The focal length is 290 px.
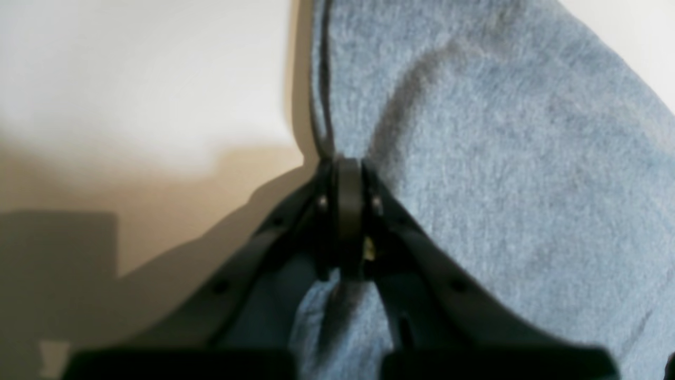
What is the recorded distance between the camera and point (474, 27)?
0.487 ft

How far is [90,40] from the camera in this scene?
0.320 feet

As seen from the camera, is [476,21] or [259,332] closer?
[259,332]

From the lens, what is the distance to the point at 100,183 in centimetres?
10.0

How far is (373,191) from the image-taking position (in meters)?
0.099

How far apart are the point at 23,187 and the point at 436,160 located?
158mm

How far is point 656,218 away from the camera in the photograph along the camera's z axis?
0.641 ft

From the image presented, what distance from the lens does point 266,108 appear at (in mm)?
117

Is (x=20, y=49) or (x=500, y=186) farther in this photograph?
(x=500, y=186)

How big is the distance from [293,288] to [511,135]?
0.477 ft

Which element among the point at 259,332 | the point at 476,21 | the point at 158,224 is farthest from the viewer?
the point at 476,21

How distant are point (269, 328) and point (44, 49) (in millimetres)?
118

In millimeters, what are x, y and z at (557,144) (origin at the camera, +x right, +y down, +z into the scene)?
(130, -30, 172)

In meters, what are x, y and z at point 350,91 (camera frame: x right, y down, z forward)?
(0.003, -0.044, 0.123)

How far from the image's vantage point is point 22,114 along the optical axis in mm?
93

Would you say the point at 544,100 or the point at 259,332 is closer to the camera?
the point at 259,332

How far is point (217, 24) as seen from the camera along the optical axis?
0.358 ft

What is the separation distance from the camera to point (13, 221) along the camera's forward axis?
93mm

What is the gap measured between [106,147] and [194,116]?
3.1cm

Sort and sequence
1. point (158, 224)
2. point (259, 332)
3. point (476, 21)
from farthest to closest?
point (476, 21) → point (158, 224) → point (259, 332)

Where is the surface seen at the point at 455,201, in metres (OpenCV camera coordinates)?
(0.056, 0.004, 0.144)

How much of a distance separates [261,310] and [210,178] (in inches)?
2.48

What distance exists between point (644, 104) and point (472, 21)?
0.147m
